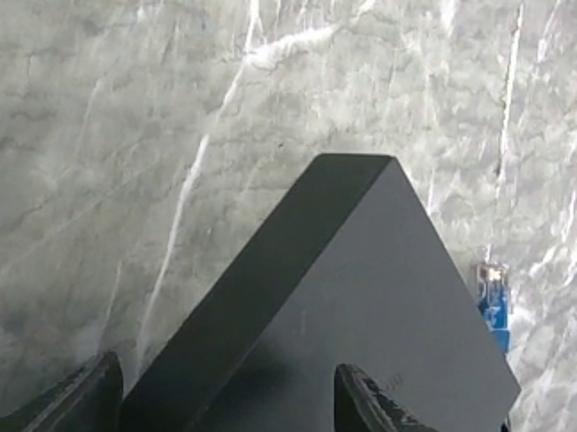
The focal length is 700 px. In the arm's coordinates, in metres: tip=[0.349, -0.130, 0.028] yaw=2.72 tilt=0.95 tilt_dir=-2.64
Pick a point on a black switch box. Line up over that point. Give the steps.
Black switch box: pixel (343, 272)
Going straight down, the gripper lands at: (223, 378)
Error right in the picture ≈ 0.027 m
Error up in the picture ≈ 0.022 m
Picture right, in the arm's axes = (cos(yaw), sin(yaw)) = (cos(2.72), sin(2.72)) = (-0.912, 0.409)
Picture up, in the arm's axes = (-sin(yaw), cos(yaw)) = (-0.409, -0.912)
Move = error right × picture right + error up × picture up = 0.027 × (-0.912, 0.409) + 0.022 × (-0.409, -0.912) = (-0.034, -0.009) m
Goal = tip + move = (0.349, -0.130) + (-0.034, -0.009) = (0.315, -0.139) m
Distance to move = √((-0.034)² + (-0.009)²) = 0.035 m
Lined up already (within 0.02 m)? 0.035 ≥ 0.02, so no
